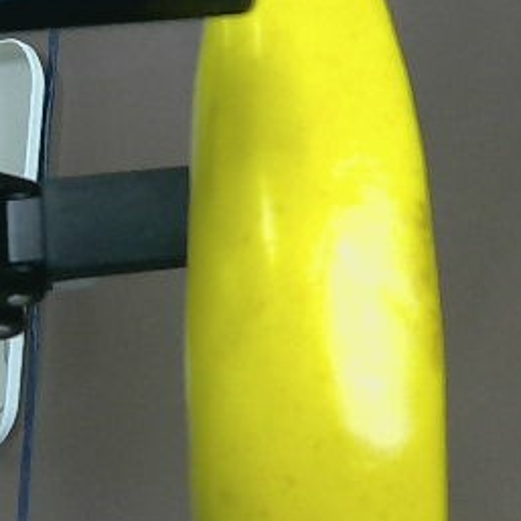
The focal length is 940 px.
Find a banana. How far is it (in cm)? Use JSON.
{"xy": [313, 353], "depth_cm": 12.3}
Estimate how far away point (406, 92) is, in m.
0.14
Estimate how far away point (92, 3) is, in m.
0.13
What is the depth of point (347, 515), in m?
0.12
